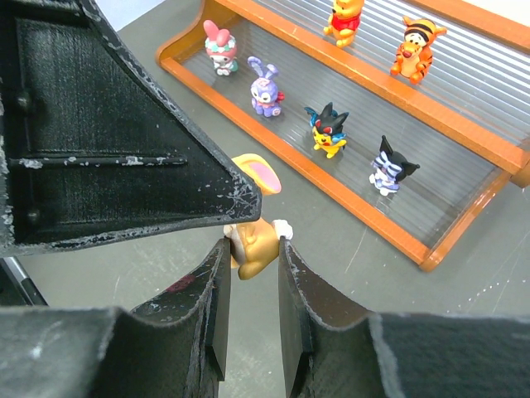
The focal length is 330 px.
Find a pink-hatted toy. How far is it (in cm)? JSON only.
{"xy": [221, 49], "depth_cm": 45.0}
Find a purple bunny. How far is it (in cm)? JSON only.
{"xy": [267, 99], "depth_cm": 41.5}
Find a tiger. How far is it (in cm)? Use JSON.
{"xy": [412, 62], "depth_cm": 26.5}
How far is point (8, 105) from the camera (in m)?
0.077
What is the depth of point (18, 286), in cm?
38.2
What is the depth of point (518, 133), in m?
0.251
